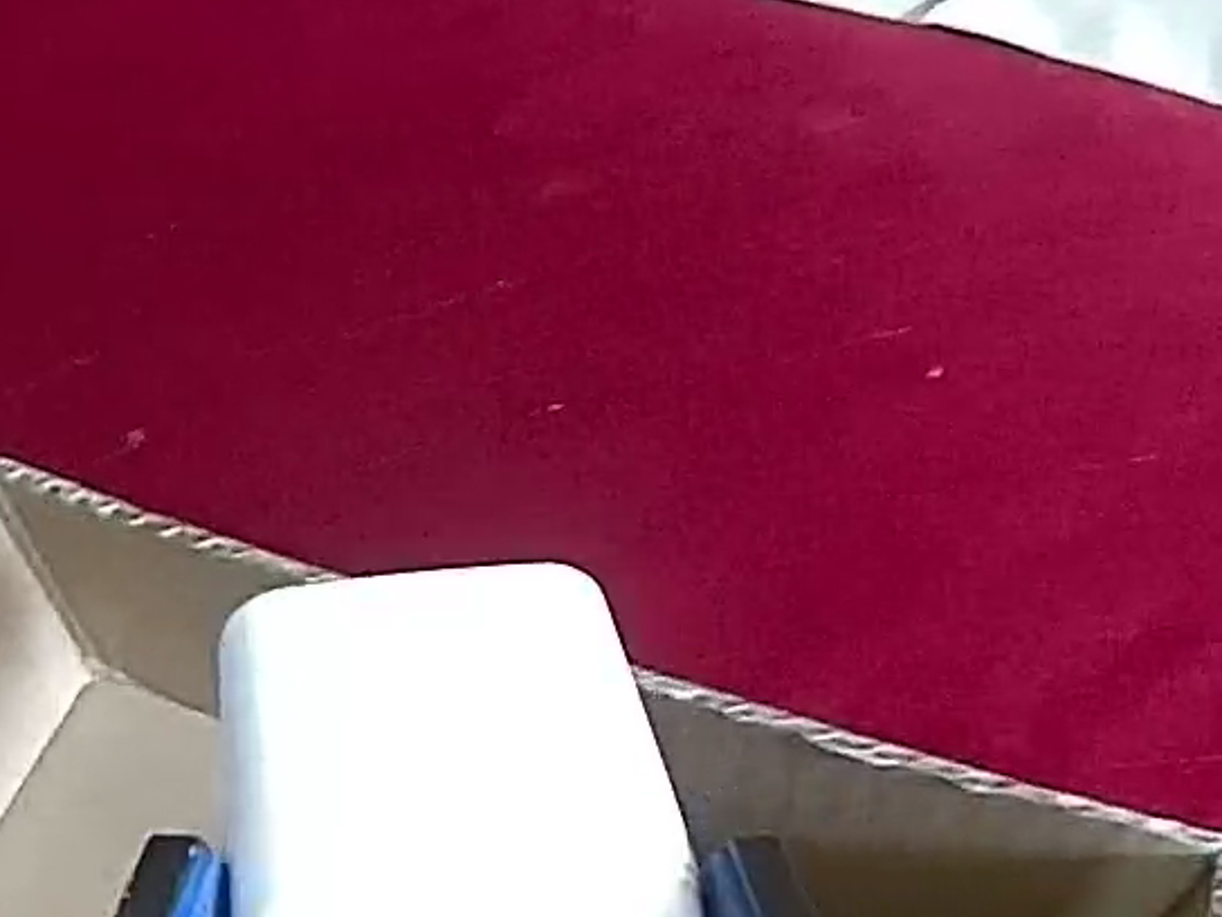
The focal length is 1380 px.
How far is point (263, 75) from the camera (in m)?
0.399
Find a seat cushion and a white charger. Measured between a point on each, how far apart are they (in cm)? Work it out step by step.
Seat cushion: pixel (973, 403), depth ≈ 29.2 cm
White charger: pixel (450, 819), depth ≈ 12.0 cm
Difference across the image ≈ 12.5 cm
Depth difference = 29.2 - 12.0 = 17.2 cm
Total distance = sqrt(difference across the image^2 + depth difference^2) = sqrt(12.5^2 + 17.2^2) = 21.3 cm
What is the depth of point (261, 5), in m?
0.426
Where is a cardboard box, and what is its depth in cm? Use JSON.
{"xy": [25, 677], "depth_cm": 25.5}
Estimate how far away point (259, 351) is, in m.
0.328
